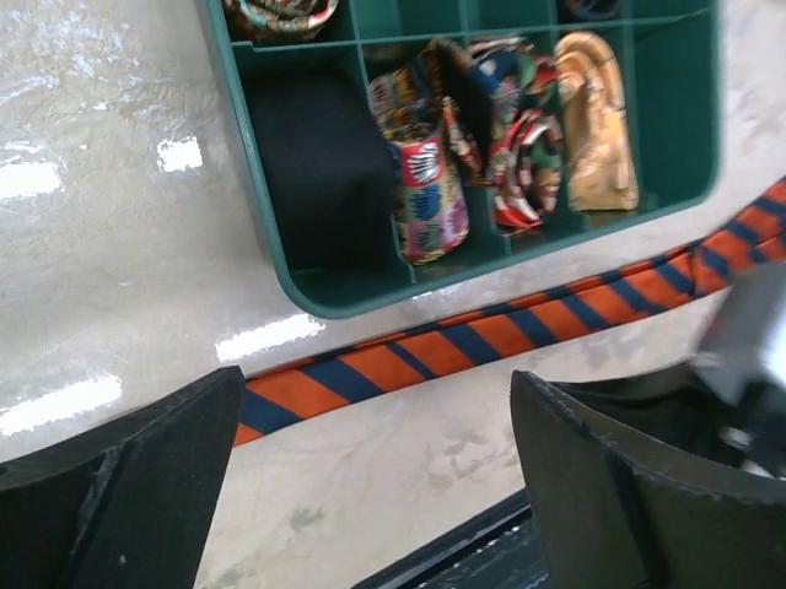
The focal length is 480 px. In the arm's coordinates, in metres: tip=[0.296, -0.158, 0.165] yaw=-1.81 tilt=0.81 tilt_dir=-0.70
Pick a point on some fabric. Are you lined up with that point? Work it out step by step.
Fabric: at (337, 379)
Going straight down, the gripper lands at: (274, 306)
Gap right in the image ≈ 0.035 m
Gap up in the image ≈ -0.047 m
Image right, in the arm's axes = (cos(yaw), sin(yaw)) = (cos(-1.81), sin(-1.81)) = (-0.237, -0.972)
Image up, in the arm's axes = (-sin(yaw), cos(yaw)) = (0.972, -0.237)
Move = gap right × image right + gap up × image up = 0.035 × (-0.237, -0.972) + (-0.047) × (0.972, -0.237) = (-0.054, -0.023) m
New position = tip + move = (0.296, -0.158) + (-0.054, -0.023) = (0.242, -0.181) m
Length of the move = √((-0.054)² + (-0.023)²) = 0.059 m
Lined up (within 0.02 m)? 0.059 ≥ 0.02, so no
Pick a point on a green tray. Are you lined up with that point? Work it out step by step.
Green tray: at (665, 39)
Going straight down, the gripper lands at: (274, 306)
Gap right in the image ≈ 0.256 m
Gap up in the image ≈ 0.178 m
Image right, in the arm's axes = (cos(yaw), sin(yaw)) = (cos(-1.81), sin(-1.81)) = (-0.237, -0.972)
Image up, in the arm's axes = (-sin(yaw), cos(yaw)) = (0.972, -0.237)
Move = gap right × image right + gap up × image up = 0.256 × (-0.237, -0.972) + 0.178 × (0.972, -0.237) = (0.112, -0.291) m
New position = tip + move = (0.296, -0.158) + (0.112, -0.291) = (0.408, -0.449) m
Length of the move = √(0.112² + (-0.291)²) = 0.312 m
Lined up (within 0.02 m)? 0.312 ≥ 0.02, so no
